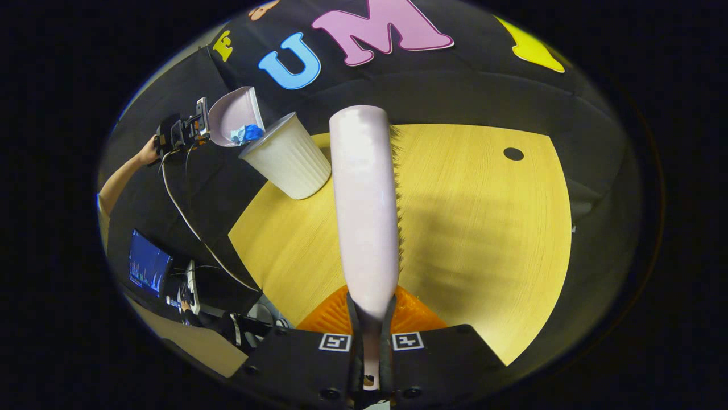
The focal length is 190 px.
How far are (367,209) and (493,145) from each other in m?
0.46

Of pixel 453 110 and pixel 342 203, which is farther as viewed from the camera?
pixel 453 110

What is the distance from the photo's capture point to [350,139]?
3.75 inches

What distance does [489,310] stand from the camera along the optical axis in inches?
7.08

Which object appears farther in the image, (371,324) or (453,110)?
(453,110)

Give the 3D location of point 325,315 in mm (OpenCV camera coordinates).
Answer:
(-24, 72, 90)

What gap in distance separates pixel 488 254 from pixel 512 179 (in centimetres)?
19.5

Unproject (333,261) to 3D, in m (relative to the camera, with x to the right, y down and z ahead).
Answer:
(-0.065, 0.119, 0.350)

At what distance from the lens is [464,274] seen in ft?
0.77

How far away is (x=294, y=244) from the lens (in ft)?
1.40

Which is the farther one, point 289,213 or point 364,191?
point 289,213

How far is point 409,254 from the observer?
29.6 centimetres

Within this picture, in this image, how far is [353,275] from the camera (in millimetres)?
105

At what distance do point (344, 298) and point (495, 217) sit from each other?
0.29 meters

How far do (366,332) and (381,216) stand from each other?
9.5 centimetres

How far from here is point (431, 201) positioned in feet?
1.11

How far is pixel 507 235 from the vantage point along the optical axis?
23.3cm
